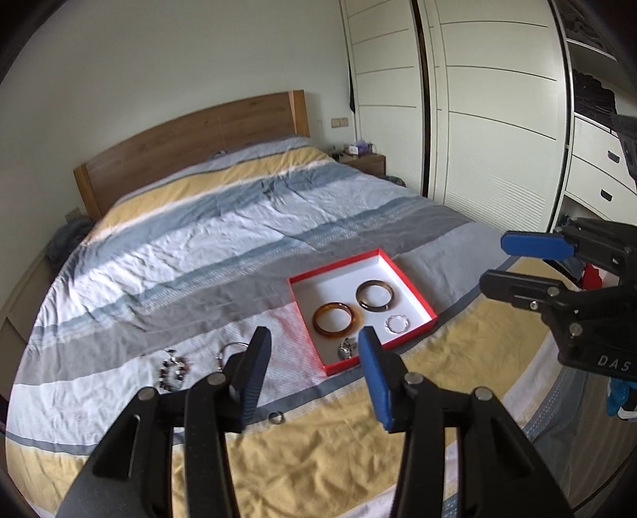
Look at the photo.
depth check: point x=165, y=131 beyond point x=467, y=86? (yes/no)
yes
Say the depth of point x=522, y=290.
~3.9 inches
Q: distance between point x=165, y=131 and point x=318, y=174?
~46.4 inches
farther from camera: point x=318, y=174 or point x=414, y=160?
point x=414, y=160
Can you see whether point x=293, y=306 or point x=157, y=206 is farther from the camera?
point x=157, y=206
